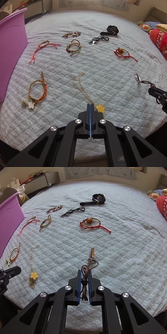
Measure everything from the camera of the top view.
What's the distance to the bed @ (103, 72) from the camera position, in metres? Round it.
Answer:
approx. 0.21 metres
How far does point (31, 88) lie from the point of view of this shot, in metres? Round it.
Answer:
approx. 0.17 metres
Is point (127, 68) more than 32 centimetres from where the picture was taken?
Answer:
no
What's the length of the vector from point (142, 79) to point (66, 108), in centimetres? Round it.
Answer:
approx. 24 centimetres
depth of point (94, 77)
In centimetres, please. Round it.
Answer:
approx. 20 centimetres
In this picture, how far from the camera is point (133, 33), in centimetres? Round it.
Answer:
approx. 45 centimetres
